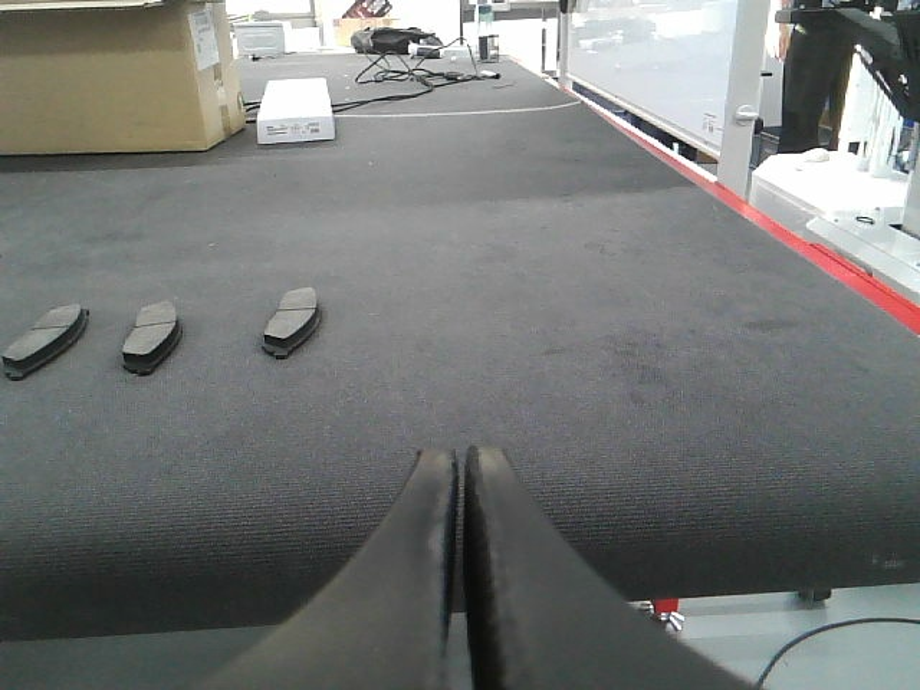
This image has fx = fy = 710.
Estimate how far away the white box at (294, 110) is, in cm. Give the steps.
Real size ≈ 14.0 cm
Edges: (259, 112), (331, 109)
Apparent size = √((331 − 259)² + (112 − 109)²) = 72 px
Distance = focal length × real size ÷ apparent size = 710 × 14.0 ÷ 72 = 138.1 cm
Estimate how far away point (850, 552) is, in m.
0.410
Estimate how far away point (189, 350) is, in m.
0.531
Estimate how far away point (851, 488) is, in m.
0.418
